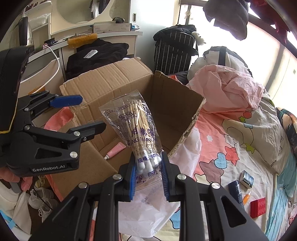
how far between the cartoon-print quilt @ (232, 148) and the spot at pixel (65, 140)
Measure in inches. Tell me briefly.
The distance of the cartoon-print quilt @ (232, 148) from the spot at pixel (65, 140) is about 19.1in.
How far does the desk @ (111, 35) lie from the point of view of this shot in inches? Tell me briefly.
The distance from the camera to the desk @ (111, 35) is 16.3in.
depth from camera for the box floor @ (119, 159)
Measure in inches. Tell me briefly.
In camera coordinates, the box floor @ (119, 159) has a depth of 11.4in.
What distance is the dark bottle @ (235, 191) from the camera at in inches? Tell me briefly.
From the lens, the dark bottle @ (235, 191) is about 8.5in away.
